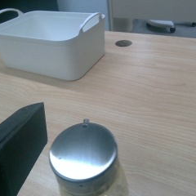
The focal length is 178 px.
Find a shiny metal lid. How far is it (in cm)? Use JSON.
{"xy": [83, 151], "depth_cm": 12.9}
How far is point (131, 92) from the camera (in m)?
0.347
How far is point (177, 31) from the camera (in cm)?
202.7
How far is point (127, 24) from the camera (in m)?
2.016
